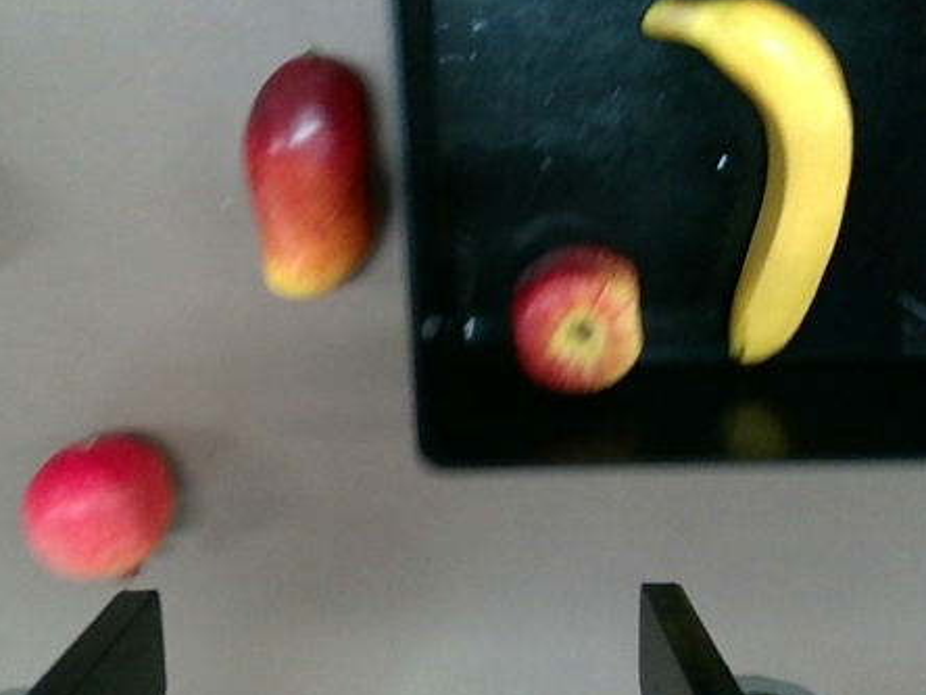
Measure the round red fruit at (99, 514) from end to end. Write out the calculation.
True size ≈ 7.8 cm
Endpoints: (99, 437), (99, 579)
Size in the image = 579 − 437 = 142 px
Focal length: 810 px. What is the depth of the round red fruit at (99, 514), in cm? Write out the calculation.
Distance from the camera = focal length × true size ÷ size in the image = 810 × 7.8 ÷ 142 = 44.5 cm
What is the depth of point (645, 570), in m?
0.511
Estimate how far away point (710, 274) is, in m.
0.444
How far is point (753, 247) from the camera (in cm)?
42.3
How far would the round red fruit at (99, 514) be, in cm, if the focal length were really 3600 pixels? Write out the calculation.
Distance from the camera = focal length × true size ÷ size in the image = 3600 × 7.8 ÷ 142 = 197.7 cm
